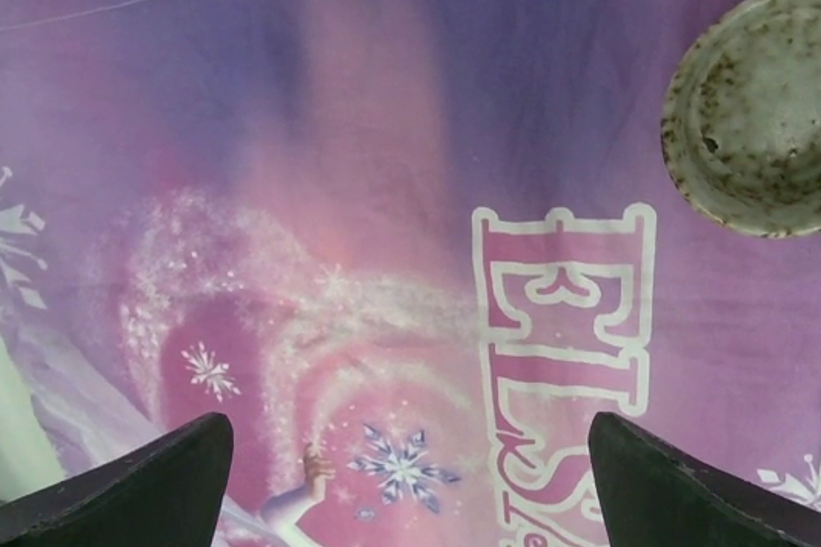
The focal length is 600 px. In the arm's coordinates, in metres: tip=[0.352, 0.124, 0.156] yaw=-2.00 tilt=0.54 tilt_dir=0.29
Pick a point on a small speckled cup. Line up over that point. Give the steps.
Small speckled cup: pixel (794, 103)
Spot straight below the gripper: (527, 255)
Gap right in the image ≈ 0.085 m
Gap up in the image ≈ 0.066 m
Image right, in the arm's axes = (cos(yaw), sin(yaw)) = (cos(-2.00), sin(-2.00)) = (-0.416, -0.909)
Image up, in the arm's axes = (-sin(yaw), cos(yaw)) = (0.909, -0.416)
Move = gap right * image right + gap up * image up = 0.085 * (-0.416, -0.909) + 0.066 * (0.909, -0.416) = (0.025, -0.105) m
Target = tip + move = (0.352, 0.124) + (0.025, -0.105) = (0.377, 0.019) m
Distance to move = sqrt(0.025^2 + (-0.105)^2) = 0.108 m
Lined up already (within 0.02 m)? 0.108 >= 0.02, so no
